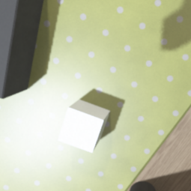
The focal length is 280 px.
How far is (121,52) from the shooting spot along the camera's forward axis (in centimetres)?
21.1

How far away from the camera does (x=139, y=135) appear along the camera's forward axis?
0.723 feet

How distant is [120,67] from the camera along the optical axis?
213 mm

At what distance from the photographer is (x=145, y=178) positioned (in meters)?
0.913

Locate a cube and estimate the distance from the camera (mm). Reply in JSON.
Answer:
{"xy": [83, 125], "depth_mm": 201}
